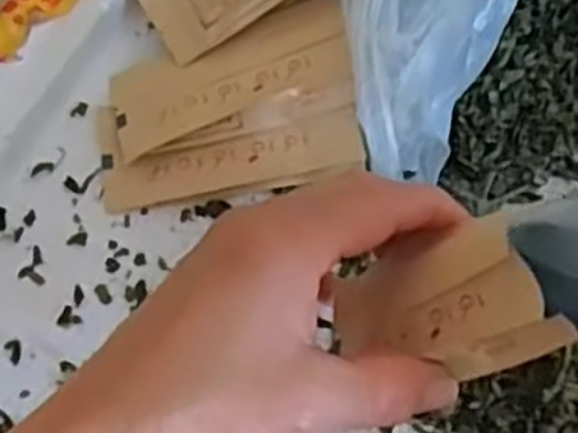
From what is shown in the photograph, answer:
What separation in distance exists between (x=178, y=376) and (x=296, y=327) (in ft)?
0.122

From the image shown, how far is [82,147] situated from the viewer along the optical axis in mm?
399

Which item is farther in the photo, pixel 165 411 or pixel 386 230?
pixel 386 230

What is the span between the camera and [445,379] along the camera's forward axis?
0.298 m

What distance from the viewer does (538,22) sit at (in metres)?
0.407

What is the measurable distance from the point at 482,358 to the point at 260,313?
7.2 centimetres

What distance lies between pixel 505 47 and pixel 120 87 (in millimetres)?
170

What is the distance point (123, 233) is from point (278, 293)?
0.128m

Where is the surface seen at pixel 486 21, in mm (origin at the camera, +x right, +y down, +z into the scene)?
(71, -70, 326)

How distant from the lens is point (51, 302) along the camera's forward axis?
368 mm

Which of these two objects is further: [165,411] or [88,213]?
[88,213]

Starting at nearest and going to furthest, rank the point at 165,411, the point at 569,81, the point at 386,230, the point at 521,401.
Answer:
the point at 165,411
the point at 386,230
the point at 521,401
the point at 569,81

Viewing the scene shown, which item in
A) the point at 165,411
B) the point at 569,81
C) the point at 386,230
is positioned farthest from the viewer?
the point at 569,81

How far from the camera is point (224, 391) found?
0.264m

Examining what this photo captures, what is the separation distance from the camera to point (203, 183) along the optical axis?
38.7 cm

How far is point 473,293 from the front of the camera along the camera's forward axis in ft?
0.933

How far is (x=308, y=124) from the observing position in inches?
15.17

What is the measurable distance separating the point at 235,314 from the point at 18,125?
162 mm

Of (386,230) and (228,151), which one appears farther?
(228,151)

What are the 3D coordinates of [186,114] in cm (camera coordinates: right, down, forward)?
(-4.3, -4.3, 38.4)

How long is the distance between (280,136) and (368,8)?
0.216ft

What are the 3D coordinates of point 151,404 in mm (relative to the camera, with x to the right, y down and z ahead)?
(-38, 52, 262)

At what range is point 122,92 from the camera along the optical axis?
40.5cm
